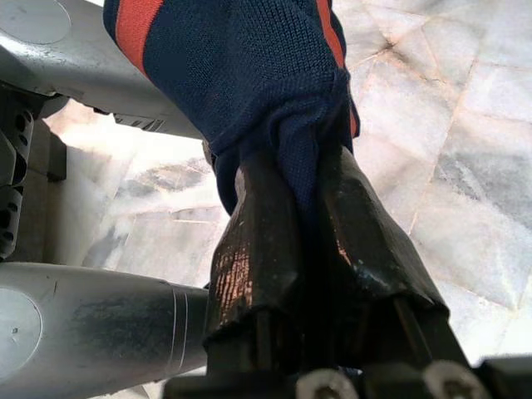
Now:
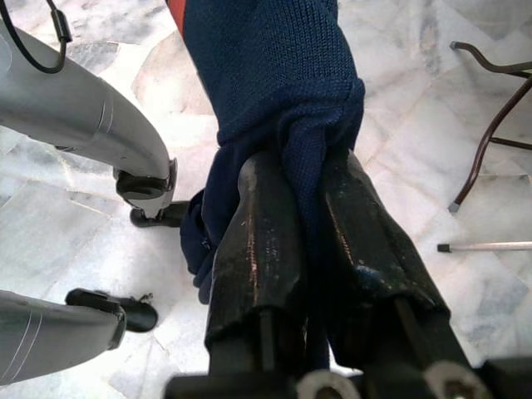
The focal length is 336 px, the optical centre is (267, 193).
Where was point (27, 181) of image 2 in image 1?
[136, 215]
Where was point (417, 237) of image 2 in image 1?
out of view
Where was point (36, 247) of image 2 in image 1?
[162, 272]
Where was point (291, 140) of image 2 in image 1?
on the gripper
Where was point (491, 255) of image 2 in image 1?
out of view
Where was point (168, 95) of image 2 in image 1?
hidden
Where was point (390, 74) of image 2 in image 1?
out of view
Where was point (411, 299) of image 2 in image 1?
on the gripper
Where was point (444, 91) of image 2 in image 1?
out of view
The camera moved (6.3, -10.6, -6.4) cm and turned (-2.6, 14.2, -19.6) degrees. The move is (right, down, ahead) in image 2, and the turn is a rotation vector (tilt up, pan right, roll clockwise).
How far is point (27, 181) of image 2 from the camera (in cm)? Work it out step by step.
In image 1: (136, 215)
Lens distortion: small
Corrected for the turn = (136, 215) rotated by (2.6, -14.2, 19.6) degrees = (32, 135)
Shift in y = 135 − 181 = -46 px
Pixels from centre = 135 − 193 = -58 px
Depth = (focal length × move down − pixels from centre × move ahead) ÷ shift = (336 × (-10.6) − (-58) × (-6.4)) ÷ (-46) = (-3561.6 − 371.2) ÷ (-46) = -3932.8 ÷ (-46) = 85.5 cm
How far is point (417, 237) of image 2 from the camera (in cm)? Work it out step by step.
In image 1: out of view, so can't triangulate
Estimated depth ≈ 95.9 cm
